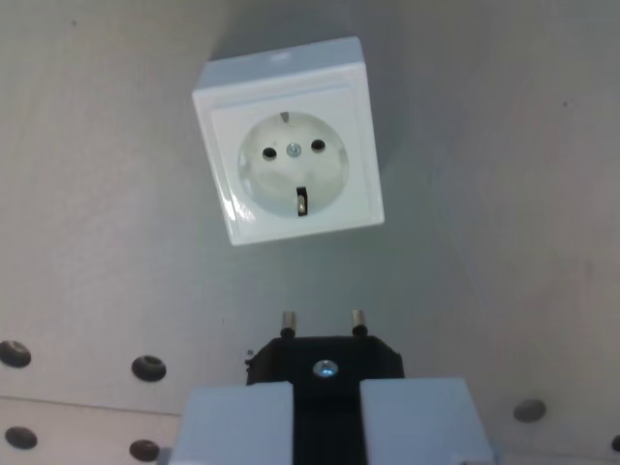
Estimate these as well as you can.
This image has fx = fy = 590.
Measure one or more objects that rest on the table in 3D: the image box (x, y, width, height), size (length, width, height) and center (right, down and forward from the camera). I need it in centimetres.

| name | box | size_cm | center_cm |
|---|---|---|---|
| white power socket | [194, 38, 190, 207] | [6.1, 5.8, 5.2] | [-0.6, -3.8, 23.2] |

